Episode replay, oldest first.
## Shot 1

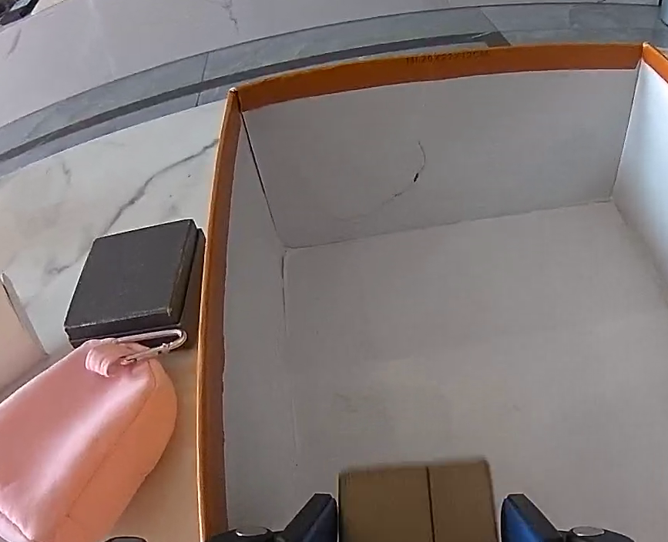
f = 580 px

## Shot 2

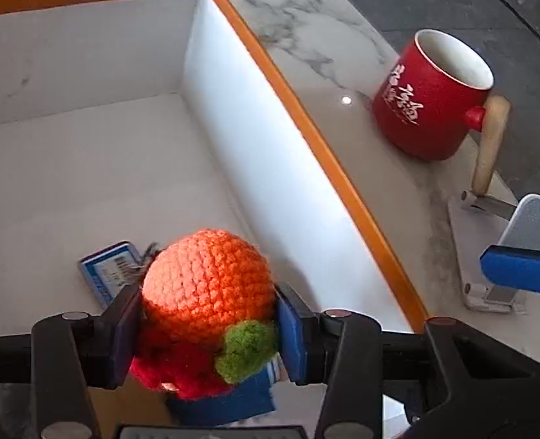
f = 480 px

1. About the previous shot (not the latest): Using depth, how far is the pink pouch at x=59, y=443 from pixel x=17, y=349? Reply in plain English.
About 105 millimetres.
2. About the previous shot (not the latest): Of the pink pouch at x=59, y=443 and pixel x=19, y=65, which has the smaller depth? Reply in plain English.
The pink pouch at x=59, y=443 is closer.
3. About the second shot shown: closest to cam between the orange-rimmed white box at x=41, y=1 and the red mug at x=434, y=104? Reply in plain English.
The orange-rimmed white box sits closer.
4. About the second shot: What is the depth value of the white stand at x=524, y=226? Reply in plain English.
It's roughly 317 millimetres from the lens.
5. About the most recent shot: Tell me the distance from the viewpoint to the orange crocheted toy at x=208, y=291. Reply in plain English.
It's 123 millimetres away.
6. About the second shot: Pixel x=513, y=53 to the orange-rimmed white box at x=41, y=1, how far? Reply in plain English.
Somewhere around 1784 millimetres.
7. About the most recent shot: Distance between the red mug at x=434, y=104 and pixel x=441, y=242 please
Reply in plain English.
Just about 113 millimetres.
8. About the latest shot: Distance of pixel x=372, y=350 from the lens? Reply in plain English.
Around 89 millimetres.
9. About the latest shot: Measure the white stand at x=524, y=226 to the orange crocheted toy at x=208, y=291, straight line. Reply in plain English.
Roughly 281 millimetres in a straight line.
